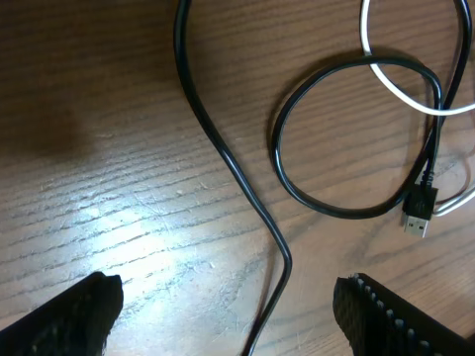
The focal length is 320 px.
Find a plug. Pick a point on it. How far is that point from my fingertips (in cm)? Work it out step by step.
Where the fingertips would meet: pixel (226, 292), depth ≈ 9.5 cm
Plug: pixel (422, 197), depth ≈ 20.9 cm
Forward = object depth - fingertip depth = 20.9 - 9.5 = 11.4 cm
Right of the fingertips ≈ 12.7 cm
Down from the fingertips ≈ -2.1 cm
Distance = sqrt(forward^2 + right^2 + down^2) = sqrt(11.4^2 + 12.7^2 + (-2.1)^2) = 17.2 cm
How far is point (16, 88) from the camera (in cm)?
11.7
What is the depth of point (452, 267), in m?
0.26
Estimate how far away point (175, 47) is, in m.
0.13
